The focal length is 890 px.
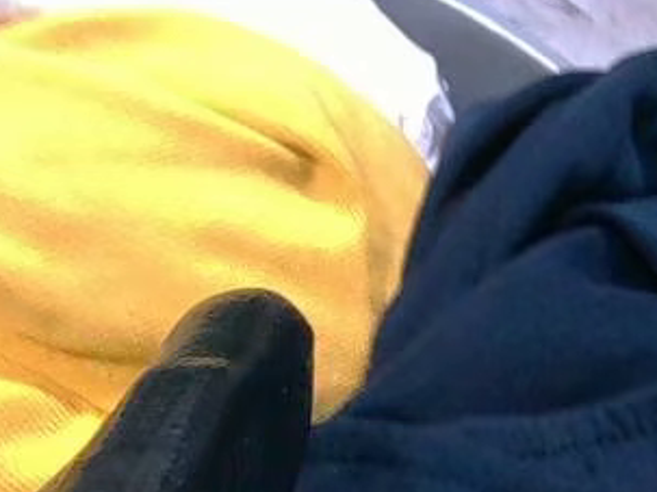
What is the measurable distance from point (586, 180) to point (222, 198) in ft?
0.285

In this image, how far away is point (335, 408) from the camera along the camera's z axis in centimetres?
15.7

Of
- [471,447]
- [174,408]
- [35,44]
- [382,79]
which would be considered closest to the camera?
[174,408]

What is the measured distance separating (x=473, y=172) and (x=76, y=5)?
0.093 meters

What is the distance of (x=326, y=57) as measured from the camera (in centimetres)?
23.4

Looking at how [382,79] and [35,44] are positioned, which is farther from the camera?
[382,79]

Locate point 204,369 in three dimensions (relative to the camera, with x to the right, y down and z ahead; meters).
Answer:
(-0.011, 0.011, 0.079)

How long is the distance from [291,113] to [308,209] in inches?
0.79

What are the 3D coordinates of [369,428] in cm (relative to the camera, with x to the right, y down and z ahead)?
(0.7, 3.0, 14.3)

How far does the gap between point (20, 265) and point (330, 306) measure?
0.169 feet

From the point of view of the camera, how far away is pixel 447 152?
210 mm

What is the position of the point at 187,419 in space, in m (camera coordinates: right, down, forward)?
(-0.011, 0.014, 0.072)

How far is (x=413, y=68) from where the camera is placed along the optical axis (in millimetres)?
263

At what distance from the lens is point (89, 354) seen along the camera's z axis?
0.507 feet

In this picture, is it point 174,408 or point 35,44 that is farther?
point 35,44

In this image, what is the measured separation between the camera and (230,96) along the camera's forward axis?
0.174 metres

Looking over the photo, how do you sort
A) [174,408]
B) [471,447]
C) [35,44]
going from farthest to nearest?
[35,44]
[471,447]
[174,408]

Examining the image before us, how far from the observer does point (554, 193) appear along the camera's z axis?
0.196m

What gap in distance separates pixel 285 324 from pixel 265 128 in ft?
0.282

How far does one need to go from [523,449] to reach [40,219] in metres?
0.088

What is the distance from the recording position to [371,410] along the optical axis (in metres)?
0.154

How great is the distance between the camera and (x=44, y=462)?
0.140m

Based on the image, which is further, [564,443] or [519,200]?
[519,200]
